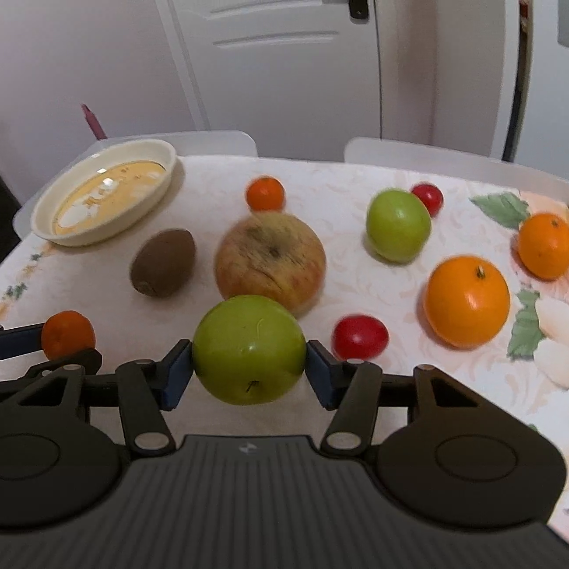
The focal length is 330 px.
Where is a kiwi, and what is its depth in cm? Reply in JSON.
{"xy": [163, 265], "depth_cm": 24.2}
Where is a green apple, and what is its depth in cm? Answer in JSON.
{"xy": [247, 344], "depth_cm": 11.9}
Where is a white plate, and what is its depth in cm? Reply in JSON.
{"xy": [155, 151], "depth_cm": 40.7}
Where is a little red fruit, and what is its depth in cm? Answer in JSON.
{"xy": [360, 336], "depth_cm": 18.0}
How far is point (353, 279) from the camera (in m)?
0.235
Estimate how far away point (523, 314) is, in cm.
17.7
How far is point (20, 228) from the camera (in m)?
0.365
